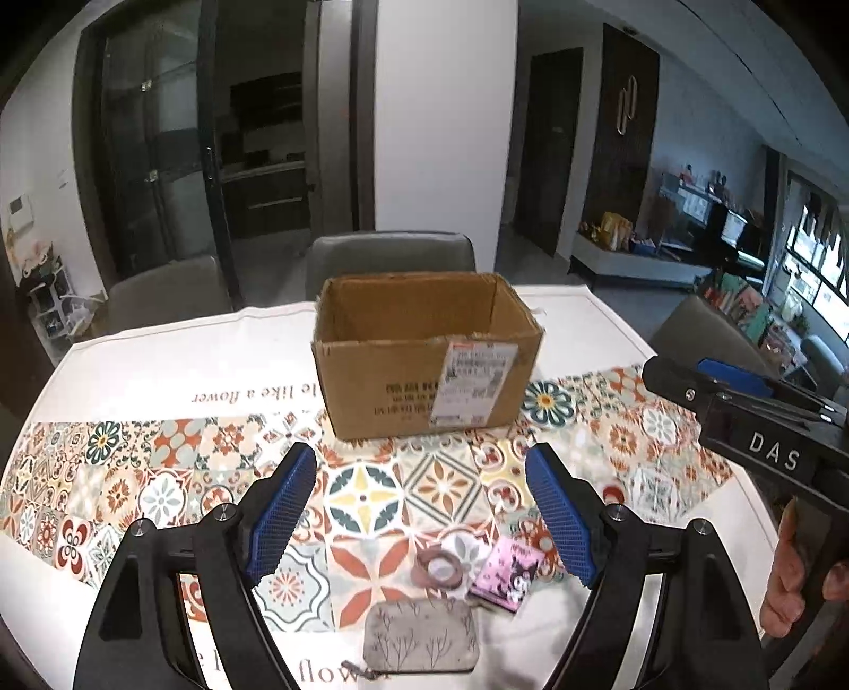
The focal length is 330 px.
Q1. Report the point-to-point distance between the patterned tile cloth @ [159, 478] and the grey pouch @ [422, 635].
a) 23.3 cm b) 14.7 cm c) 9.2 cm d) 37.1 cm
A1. d

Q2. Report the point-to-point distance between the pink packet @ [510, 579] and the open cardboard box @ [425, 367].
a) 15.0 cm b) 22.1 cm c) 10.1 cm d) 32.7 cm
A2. b

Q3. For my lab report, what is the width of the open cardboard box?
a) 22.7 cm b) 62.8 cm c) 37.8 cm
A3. a

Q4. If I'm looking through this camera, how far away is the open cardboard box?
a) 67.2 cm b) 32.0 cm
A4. b

